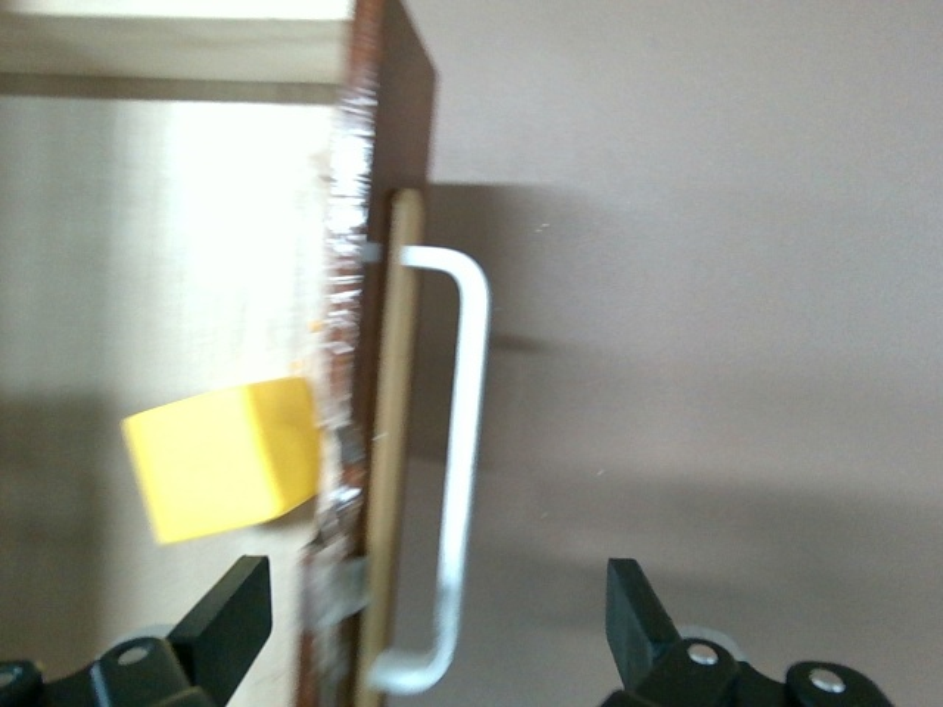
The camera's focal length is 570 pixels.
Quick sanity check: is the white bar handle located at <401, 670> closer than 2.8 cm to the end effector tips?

No.

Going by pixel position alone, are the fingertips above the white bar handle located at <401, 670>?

Yes.

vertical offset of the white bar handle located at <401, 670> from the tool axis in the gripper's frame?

5.4 cm down.

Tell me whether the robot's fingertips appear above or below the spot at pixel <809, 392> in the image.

Below.

